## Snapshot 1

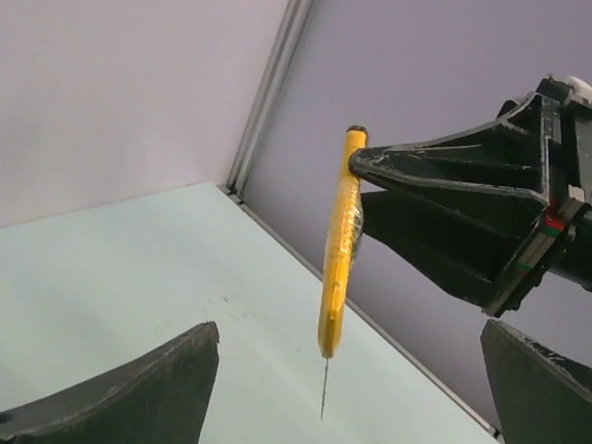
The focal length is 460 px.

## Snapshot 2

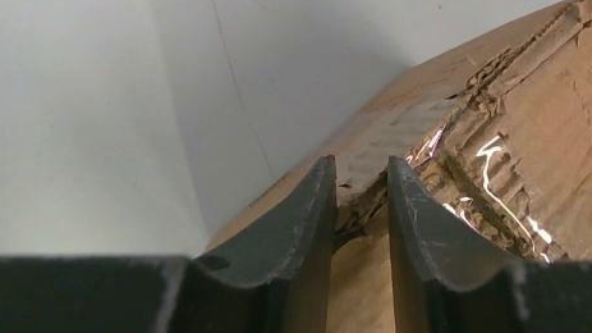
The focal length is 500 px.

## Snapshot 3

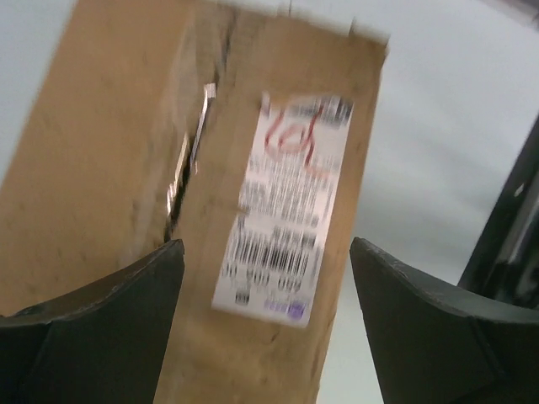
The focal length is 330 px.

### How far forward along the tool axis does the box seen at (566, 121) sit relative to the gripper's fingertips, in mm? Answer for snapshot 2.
19mm

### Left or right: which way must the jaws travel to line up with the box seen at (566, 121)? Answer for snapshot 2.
Right

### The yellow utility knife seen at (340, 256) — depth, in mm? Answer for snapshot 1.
162mm

